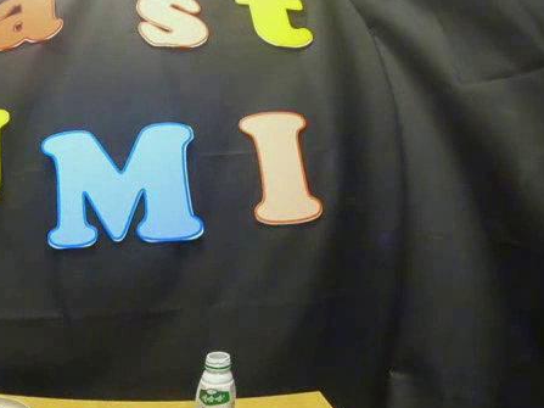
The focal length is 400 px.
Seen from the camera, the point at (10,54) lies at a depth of 75.7 cm.
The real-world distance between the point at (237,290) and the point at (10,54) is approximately 83.7 cm.
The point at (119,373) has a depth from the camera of 76.1 cm.
